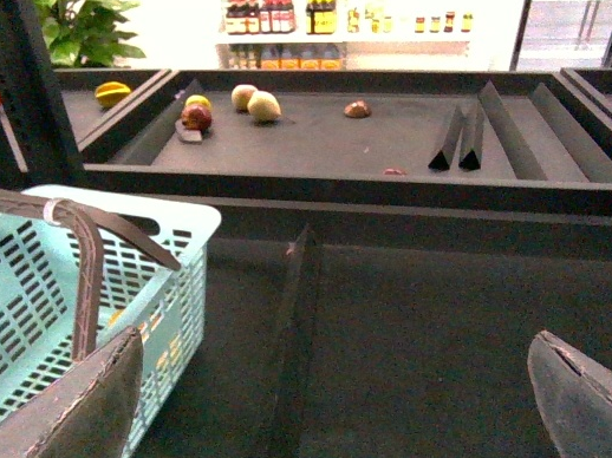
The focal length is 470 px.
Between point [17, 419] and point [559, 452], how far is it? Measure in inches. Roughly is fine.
around 4 in
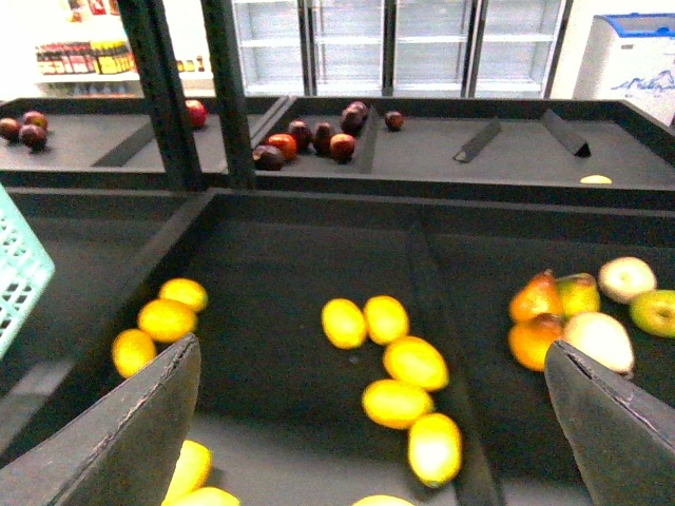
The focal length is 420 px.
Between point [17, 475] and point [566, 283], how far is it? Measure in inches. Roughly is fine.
around 29 in
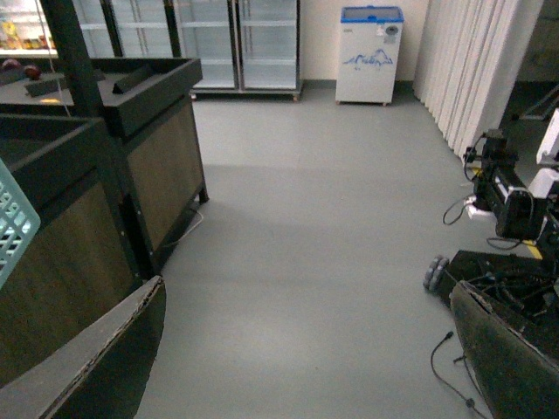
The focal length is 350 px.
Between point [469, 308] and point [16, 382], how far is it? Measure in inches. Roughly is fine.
around 4 in
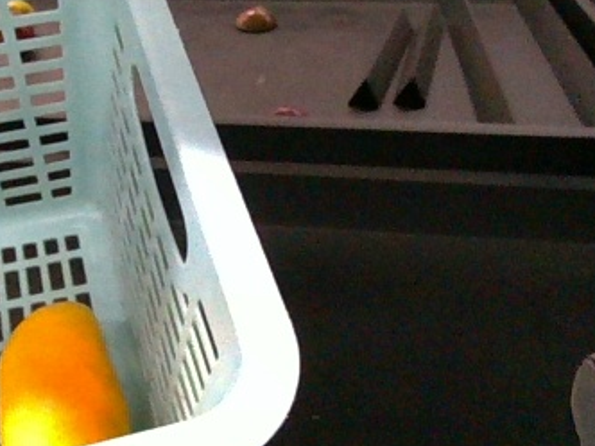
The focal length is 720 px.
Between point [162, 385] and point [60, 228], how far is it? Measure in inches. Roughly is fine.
around 6 in
